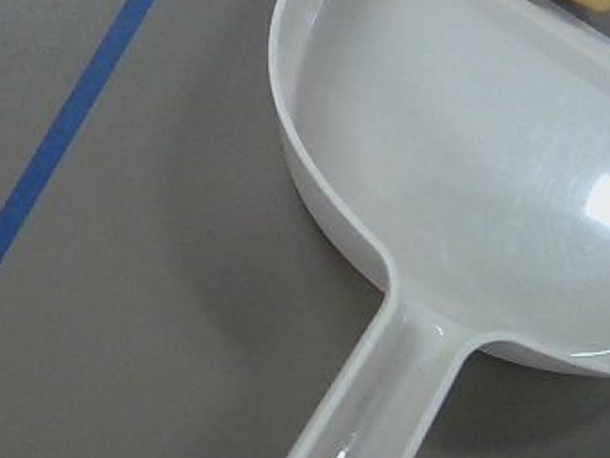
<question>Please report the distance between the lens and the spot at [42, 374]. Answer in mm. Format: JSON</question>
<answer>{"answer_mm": 308}</answer>
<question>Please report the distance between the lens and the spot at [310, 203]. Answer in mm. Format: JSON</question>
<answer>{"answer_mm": 311}</answer>
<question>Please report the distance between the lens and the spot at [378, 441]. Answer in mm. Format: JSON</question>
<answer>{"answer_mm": 262}</answer>
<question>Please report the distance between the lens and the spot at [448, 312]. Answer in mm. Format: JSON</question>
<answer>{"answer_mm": 327}</answer>
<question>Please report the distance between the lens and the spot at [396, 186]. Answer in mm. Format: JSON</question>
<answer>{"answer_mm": 342}</answer>
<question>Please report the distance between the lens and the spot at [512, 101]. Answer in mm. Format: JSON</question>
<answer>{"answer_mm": 359}</answer>
